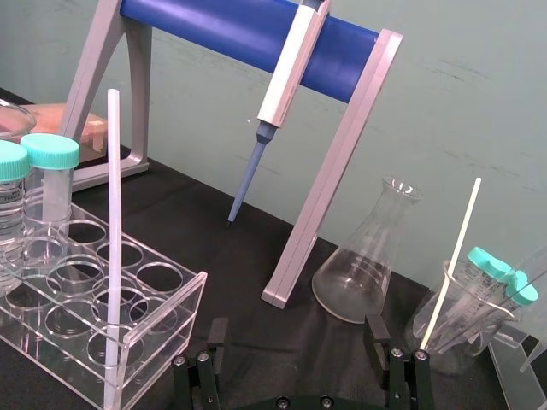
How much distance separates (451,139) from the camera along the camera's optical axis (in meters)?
0.63

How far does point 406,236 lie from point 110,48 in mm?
622

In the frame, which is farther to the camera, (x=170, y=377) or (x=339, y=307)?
(x=339, y=307)

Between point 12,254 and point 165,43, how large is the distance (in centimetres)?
69.9

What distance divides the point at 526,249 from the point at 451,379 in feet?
1.48

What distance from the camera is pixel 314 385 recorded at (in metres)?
0.28

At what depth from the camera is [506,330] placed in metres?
0.43

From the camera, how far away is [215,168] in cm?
83.6

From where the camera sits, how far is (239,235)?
442 millimetres

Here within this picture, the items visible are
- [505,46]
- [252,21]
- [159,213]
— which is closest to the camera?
[252,21]

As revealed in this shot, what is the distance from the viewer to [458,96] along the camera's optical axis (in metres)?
0.60

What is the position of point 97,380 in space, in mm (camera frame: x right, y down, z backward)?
(-115, 109, -212)

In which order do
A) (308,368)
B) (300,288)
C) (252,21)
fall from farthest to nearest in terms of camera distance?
1. (300,288)
2. (252,21)
3. (308,368)

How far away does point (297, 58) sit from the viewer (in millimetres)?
289

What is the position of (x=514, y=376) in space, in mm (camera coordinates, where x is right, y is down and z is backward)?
(253, 177, -356)

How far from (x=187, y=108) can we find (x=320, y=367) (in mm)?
688

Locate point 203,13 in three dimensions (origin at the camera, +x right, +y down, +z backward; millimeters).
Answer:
(-72, -194, -328)

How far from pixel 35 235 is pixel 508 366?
1.555 ft

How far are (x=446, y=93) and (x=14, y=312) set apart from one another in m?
0.68

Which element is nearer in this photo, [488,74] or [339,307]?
[339,307]

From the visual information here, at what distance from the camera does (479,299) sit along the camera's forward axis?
0.30 meters

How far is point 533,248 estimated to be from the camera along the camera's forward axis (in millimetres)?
642

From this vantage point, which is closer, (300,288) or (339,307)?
(339,307)
